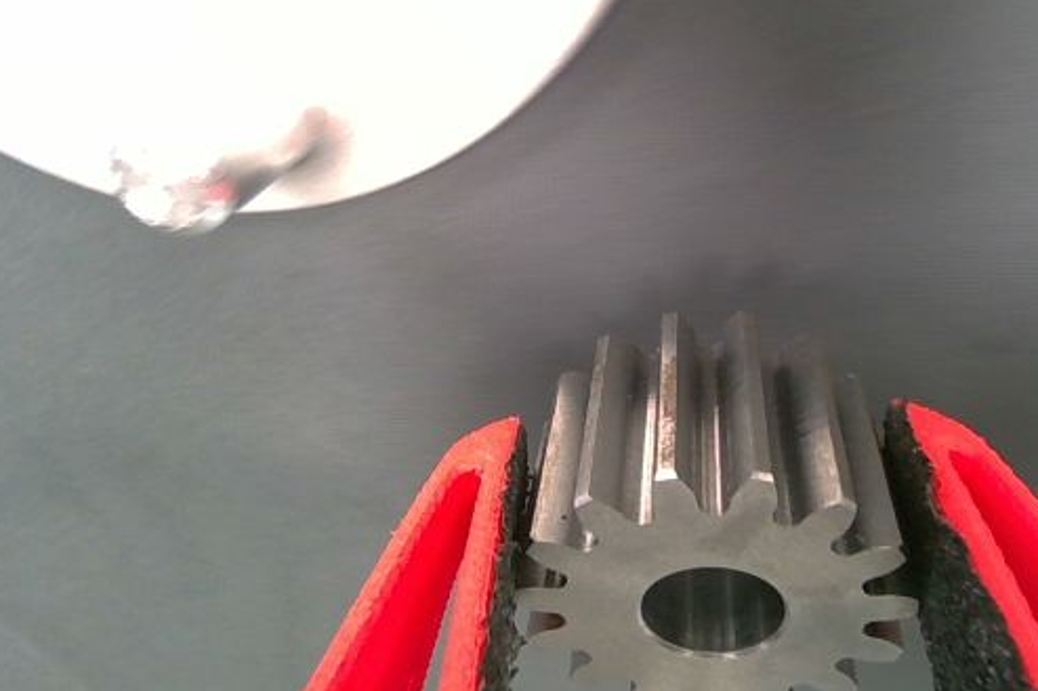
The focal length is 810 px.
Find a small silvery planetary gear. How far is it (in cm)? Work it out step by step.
Location: (713, 526)
Opposite edges: (524, 517), (894, 517)
Size in pixels = 894 − 524 = 370 px
True size ≈ 3.7 cm
Distance = focal length × true size ÷ size in pixels = 810 × 3.7 ÷ 370 = 8.1 cm
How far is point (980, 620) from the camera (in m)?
0.07
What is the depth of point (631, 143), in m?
0.11
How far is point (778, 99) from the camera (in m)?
0.11
